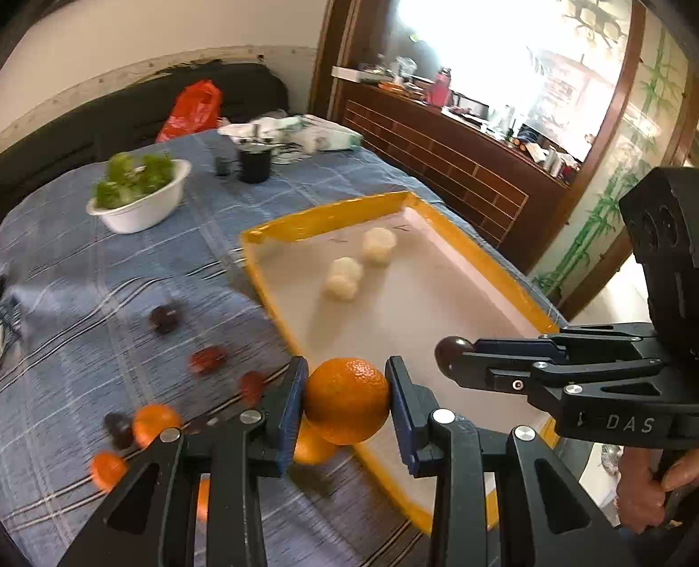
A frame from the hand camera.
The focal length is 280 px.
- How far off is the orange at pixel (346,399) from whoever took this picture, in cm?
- The orange at pixel (346,399) sits about 9.4cm away.
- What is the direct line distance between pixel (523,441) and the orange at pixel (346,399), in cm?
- About 6.3cm.
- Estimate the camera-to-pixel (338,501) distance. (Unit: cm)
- Approximately 14.6cm.
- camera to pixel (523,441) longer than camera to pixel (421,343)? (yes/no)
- no
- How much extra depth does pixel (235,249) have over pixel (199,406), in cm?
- Around 11.2cm, I think.
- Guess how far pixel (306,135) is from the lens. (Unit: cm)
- Roughly 49.9cm.
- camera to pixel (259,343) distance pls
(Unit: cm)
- The camera is 22.3cm from pixel (259,343).
